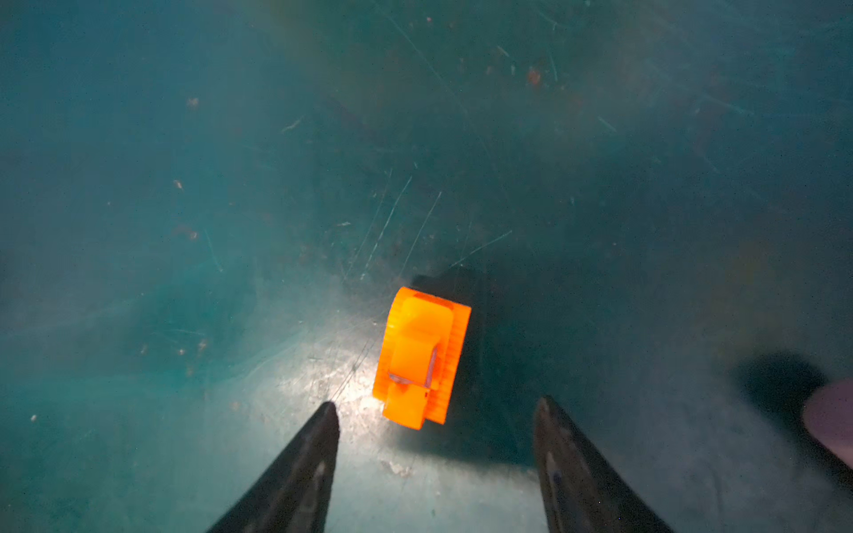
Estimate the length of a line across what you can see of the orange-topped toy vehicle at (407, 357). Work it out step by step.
Real span ≈ 2.7 cm
Opposite edges: (381, 351), (457, 369)
Span in pixels = √((457 − 381)² + (369 − 351)²) = 78 px
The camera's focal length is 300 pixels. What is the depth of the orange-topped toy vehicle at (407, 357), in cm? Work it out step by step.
Depth = focal length × real span / span in pixels = 300 × 2.7 / 78 = 10.4 cm
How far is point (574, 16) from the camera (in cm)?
12.6
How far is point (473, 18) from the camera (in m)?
0.133
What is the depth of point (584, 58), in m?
0.124
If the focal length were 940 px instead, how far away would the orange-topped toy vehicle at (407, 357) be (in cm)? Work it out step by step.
Depth = focal length × real span / span in pixels = 940 × 2.7 / 78 = 32.5 cm
